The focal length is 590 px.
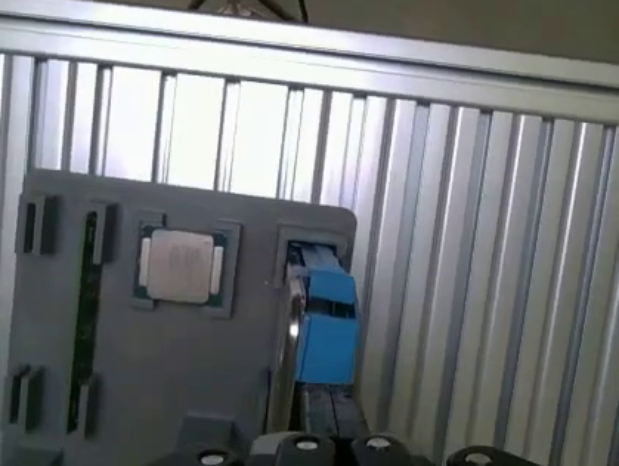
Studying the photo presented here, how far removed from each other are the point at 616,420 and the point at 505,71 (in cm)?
24.3

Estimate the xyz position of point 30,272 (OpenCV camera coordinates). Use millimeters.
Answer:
(-174, 25, 354)

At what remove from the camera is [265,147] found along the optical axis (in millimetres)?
362

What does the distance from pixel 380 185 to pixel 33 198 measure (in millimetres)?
208

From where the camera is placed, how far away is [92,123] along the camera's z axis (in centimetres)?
35.4

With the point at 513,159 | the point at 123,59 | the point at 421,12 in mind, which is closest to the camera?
the point at 123,59

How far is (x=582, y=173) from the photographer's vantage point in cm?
37.7

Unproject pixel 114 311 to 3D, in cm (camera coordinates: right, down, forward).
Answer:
(-12.2, 4.9, 35.9)

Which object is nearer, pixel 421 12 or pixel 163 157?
pixel 163 157

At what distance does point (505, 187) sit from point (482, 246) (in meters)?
0.04

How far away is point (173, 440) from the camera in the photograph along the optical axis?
1.219 ft

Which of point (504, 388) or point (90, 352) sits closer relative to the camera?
point (90, 352)

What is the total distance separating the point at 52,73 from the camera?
1.147 ft

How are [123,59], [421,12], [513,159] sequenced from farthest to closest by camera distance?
[421,12], [513,159], [123,59]

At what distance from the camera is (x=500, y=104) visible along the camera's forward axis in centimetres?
36.9

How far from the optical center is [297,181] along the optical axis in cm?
36.5

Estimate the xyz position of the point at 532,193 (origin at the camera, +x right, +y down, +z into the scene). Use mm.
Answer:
(143, -26, 380)

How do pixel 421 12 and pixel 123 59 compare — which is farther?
pixel 421 12

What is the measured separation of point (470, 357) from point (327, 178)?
0.15 metres

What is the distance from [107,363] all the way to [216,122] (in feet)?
0.55

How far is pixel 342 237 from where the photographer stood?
361 mm

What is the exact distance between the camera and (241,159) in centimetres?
36.2

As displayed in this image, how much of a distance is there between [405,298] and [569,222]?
0.12 meters
